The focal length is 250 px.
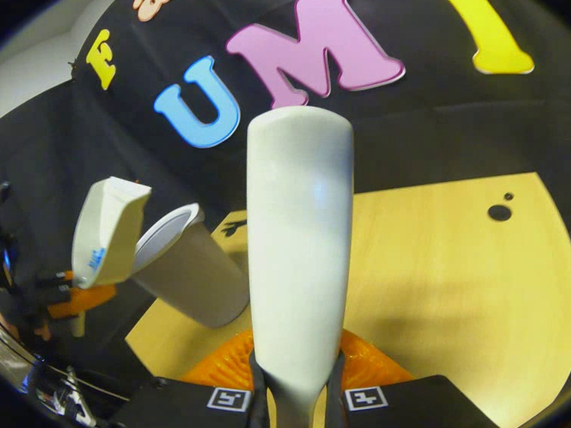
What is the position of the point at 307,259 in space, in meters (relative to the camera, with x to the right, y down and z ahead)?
(0.007, 0.017, 0.079)

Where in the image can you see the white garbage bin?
(188, 264)

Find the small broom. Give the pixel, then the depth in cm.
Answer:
(299, 246), 7.9 cm

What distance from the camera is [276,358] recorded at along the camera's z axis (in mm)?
84

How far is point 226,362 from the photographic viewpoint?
8.6cm

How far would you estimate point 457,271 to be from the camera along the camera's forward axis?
1.115ft

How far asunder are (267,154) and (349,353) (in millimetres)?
103

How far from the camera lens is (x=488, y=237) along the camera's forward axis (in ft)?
1.16

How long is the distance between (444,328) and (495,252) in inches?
7.75

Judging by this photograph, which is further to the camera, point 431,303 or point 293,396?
point 431,303

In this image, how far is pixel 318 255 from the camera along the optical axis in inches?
3.11

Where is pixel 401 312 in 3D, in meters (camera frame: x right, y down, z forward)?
(0.187, 0.180, 0.330)

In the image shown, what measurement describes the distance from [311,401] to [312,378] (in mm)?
23

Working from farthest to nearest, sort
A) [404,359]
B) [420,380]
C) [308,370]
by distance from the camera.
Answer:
[404,359] → [308,370] → [420,380]

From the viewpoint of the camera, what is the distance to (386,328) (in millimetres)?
319

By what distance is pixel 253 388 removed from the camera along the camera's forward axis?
0.221 ft

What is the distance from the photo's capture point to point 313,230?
0.08 meters

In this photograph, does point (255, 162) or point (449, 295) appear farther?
point (449, 295)
